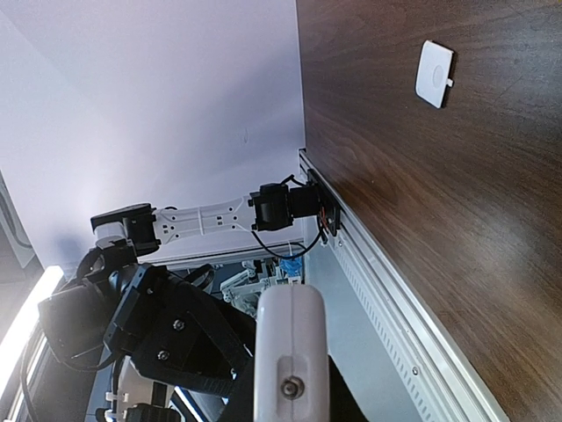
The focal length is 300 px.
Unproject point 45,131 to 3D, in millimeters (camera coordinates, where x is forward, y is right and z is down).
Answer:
(617, -661, -214)

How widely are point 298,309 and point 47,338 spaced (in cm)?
22.6

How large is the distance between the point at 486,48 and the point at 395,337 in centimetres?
33.2

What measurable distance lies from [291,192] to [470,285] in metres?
0.426

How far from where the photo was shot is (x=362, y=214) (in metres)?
0.419

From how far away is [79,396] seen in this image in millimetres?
2284

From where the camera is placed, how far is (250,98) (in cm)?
68.3

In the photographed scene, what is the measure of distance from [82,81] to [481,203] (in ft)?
2.739

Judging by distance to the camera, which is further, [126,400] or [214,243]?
[214,243]

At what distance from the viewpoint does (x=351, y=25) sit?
33.0cm

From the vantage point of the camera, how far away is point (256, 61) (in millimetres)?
646

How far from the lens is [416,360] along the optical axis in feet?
0.930

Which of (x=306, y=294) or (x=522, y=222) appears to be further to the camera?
(x=522, y=222)

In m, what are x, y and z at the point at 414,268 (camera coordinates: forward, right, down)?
(0.289, 0.136, 0.062)

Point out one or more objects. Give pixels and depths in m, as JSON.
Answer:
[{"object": "remote end-on", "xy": [290, 352], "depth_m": 0.057}]

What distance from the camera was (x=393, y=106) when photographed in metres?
0.282

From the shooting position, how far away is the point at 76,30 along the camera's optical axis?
1.722 ft

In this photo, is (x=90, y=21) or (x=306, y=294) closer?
(x=306, y=294)
